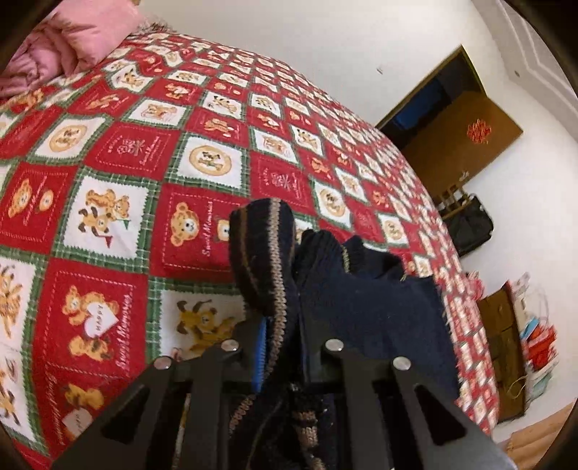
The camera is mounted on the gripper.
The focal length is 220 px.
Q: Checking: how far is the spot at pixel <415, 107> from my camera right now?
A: 115.1 inches
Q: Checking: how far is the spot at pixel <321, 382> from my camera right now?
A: 2.4 inches
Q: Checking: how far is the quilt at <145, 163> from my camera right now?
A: 7.3 inches
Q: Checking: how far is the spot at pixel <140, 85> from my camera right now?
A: 9.4 inches
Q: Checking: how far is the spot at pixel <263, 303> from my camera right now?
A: 4.4 inches
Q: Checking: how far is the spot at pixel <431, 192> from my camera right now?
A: 81.8 inches
